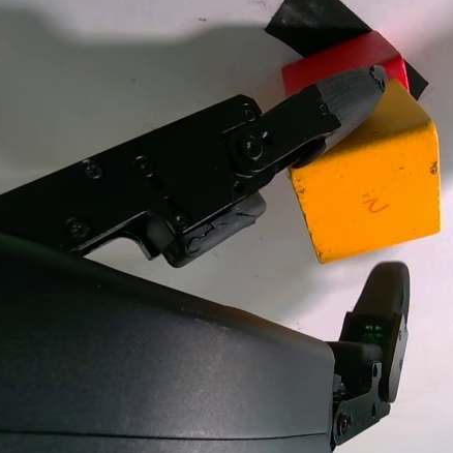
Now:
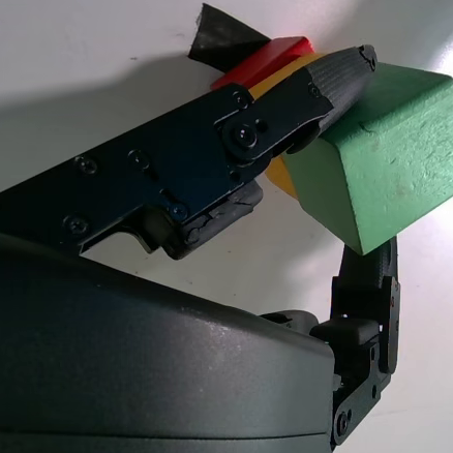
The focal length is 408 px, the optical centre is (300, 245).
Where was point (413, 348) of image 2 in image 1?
[429, 372]
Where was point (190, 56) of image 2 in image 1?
[268, 30]
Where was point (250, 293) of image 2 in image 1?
[275, 279]
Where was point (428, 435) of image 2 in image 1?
[416, 445]
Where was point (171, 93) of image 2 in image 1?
[236, 67]
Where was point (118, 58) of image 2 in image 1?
[185, 16]
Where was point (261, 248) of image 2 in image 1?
[296, 243]
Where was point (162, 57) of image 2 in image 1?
[236, 25]
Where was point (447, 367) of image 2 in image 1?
out of view
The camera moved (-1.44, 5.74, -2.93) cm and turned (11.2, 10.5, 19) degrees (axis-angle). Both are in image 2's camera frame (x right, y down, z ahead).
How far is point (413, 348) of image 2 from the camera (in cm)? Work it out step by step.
In image 1: (429, 372)
Lens distortion: small
Without the rotation = (429, 372) rotated by (-11.2, -10.5, -19) degrees = (405, 416)
Parallax in y = 416 - 348 = 68 px
Pixels from centre = 416 - 245 = 171 px
Depth = (focal length * move down - pixels from centre * move ahead) / parallax = (408 * 5.74 - 171 * (-2.93)) / 68 = (2341.92 - (-501.03)) / 68 = 2842.95 / 68 = 41.8 cm
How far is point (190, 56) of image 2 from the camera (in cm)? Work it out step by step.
In image 1: (268, 30)
Lens distortion: small
Without the rotation = (268, 30) rotated by (-11.2, -10.5, -19) degrees = (143, 148)
Parallax in y = 148 - 56 = 92 px
Pixels from centre = 148 - 245 = -97 px
Depth = (focal length * move down - pixels from centre * move ahead) / parallax = (408 * 5.74 - (-97) * (-2.93)) / 92 = (2341.92 - 284.21) / 92 = 2057.71 / 92 = 22.4 cm
